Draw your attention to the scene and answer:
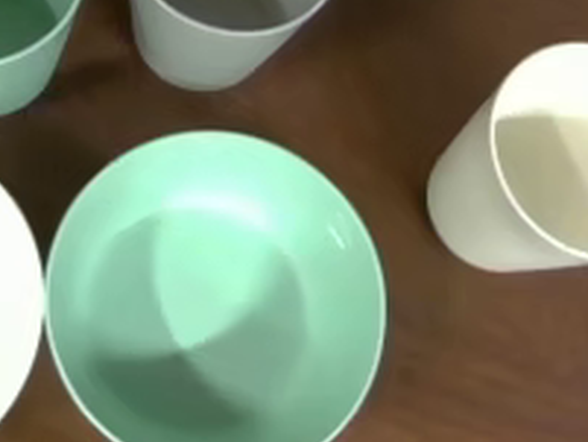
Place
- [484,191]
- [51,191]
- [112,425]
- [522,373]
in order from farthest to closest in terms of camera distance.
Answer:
[522,373]
[51,191]
[484,191]
[112,425]

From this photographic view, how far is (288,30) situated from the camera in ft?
1.058

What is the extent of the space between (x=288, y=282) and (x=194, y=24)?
0.386 ft

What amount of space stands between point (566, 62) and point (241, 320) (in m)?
0.154

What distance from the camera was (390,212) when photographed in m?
0.408

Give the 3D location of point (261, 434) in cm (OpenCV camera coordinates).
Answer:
(-1.3, 7.8, 36.0)

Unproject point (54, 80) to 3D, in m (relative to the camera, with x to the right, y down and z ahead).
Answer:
(-0.100, -0.058, 0.385)

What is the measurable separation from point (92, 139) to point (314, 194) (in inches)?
3.78

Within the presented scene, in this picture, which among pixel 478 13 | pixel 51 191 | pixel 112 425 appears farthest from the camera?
pixel 478 13

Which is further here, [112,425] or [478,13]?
[478,13]

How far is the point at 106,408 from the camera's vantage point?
13.31 inches

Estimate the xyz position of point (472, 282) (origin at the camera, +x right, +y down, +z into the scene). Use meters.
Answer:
(0.072, 0.024, 0.409)

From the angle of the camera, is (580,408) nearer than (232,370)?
No

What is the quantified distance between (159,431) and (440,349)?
0.119 m

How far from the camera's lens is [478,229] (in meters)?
0.370

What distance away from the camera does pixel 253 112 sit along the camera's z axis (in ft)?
1.325

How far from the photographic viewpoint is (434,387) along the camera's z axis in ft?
1.294

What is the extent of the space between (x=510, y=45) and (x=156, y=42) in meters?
0.172

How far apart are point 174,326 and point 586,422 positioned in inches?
6.70

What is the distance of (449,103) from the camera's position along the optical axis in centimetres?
42.7

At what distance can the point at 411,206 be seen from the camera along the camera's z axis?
41.1 centimetres

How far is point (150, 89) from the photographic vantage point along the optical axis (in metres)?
0.394
